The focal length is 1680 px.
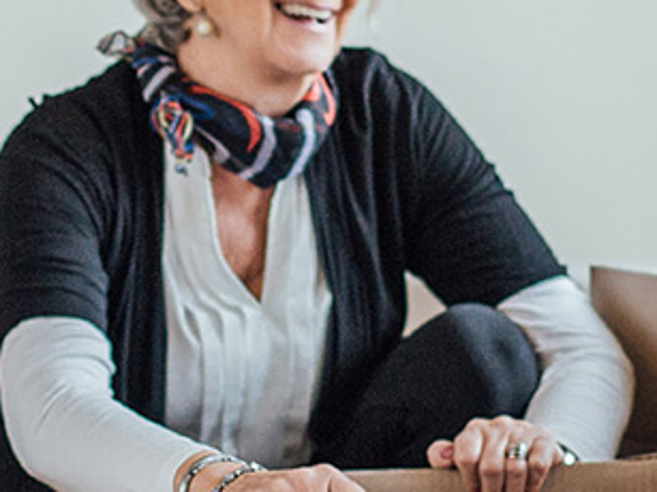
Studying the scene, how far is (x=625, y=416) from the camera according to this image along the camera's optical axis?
1529 millimetres

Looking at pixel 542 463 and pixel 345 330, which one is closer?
pixel 542 463

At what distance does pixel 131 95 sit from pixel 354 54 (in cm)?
25

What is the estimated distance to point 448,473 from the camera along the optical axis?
4.07ft

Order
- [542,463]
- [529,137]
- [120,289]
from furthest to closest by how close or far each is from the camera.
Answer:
[529,137]
[120,289]
[542,463]

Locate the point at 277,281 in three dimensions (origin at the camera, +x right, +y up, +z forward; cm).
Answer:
(-5, -3, 160)

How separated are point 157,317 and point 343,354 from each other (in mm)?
182

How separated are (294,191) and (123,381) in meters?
0.25

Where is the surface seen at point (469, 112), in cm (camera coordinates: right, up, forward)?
(23, 22, 275)

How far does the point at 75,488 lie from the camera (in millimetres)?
1366

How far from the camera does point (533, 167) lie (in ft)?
9.14

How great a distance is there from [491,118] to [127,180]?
127 cm

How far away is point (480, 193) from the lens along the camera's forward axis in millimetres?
1705

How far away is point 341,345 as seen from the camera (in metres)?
1.61

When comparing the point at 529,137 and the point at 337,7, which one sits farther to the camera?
the point at 529,137

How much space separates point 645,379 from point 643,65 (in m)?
1.21

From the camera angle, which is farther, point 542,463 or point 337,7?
point 337,7

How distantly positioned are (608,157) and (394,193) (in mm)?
1207

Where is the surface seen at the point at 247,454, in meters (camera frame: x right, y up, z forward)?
(-0.08, -0.20, 1.60)

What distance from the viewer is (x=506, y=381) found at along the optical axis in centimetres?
149

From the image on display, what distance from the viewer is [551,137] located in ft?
9.13

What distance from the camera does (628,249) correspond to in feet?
9.31

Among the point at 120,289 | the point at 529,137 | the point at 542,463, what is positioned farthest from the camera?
the point at 529,137
